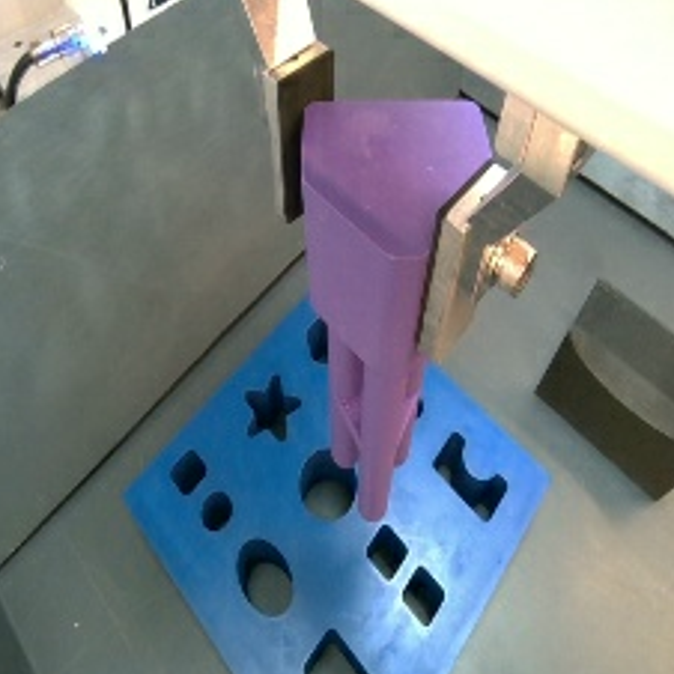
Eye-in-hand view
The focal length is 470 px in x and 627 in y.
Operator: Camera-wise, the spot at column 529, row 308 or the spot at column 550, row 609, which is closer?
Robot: the spot at column 550, row 609
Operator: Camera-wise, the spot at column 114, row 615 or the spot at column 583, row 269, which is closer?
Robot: the spot at column 114, row 615
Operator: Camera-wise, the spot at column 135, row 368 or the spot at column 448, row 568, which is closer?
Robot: the spot at column 448, row 568
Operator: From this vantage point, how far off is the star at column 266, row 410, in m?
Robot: approximately 0.397 m
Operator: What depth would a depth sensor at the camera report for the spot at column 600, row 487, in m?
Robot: approximately 0.397 m
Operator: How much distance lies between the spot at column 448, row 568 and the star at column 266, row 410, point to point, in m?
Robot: approximately 0.173 m
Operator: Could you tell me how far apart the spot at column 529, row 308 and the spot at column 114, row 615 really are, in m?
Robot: approximately 0.428 m
